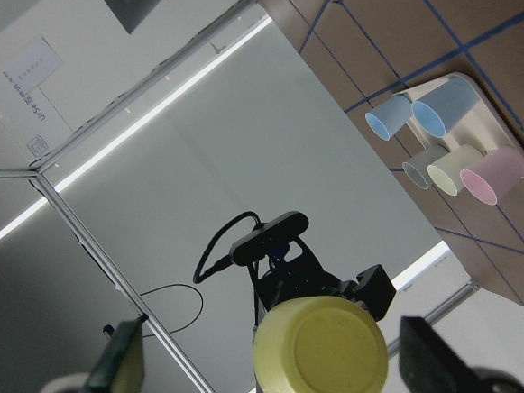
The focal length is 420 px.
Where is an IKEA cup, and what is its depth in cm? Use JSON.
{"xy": [386, 118], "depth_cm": 90.6}
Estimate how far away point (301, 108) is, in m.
2.526
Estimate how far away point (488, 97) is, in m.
0.679
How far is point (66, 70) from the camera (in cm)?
248.1
